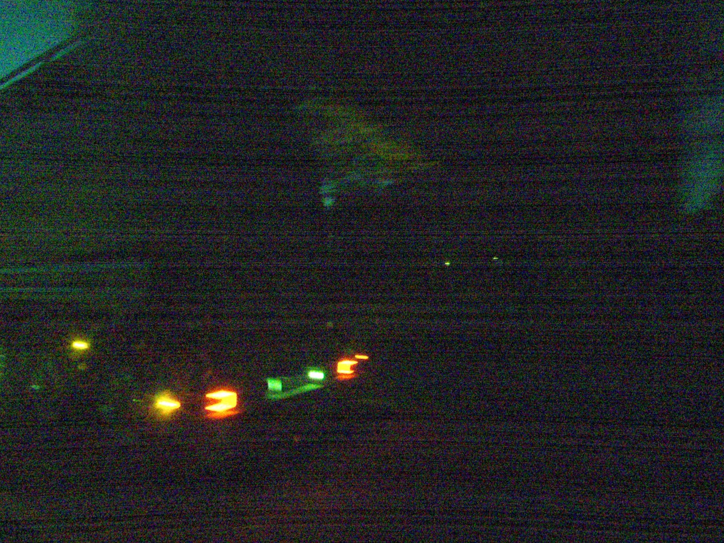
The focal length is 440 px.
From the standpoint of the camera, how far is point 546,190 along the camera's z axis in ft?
52.0

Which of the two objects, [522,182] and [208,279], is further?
[522,182]

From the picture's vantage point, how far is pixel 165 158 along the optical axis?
3435 millimetres

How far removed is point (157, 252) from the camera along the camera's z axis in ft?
13.1

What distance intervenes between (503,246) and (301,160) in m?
30.5

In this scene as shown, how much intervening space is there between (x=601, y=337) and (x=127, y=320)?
7.65 meters

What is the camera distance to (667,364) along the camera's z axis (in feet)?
26.0

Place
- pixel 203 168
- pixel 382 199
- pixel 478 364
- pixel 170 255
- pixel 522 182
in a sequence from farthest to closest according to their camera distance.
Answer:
pixel 382 199
pixel 522 182
pixel 478 364
pixel 170 255
pixel 203 168

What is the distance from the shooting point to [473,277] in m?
11.2

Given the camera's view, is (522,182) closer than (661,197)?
Yes

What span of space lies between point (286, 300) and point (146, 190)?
1457 mm

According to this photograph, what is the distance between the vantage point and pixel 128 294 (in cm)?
353

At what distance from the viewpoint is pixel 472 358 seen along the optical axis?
902 centimetres

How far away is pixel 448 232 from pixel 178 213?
2433cm

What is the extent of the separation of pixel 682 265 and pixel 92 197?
18.1 m

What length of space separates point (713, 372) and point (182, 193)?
27.6 feet

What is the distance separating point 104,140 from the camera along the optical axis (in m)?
3.77

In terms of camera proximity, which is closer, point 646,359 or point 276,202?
point 276,202

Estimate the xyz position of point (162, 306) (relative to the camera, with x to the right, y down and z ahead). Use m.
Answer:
(-1.51, 0.26, 3.36)

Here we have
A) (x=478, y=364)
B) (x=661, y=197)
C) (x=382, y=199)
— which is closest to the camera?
(x=478, y=364)

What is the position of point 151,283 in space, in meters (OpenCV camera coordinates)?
(-1.65, 0.09, 3.47)

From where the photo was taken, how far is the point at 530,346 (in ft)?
35.0

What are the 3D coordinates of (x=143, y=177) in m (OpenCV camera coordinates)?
(-1.76, -0.73, 3.58)
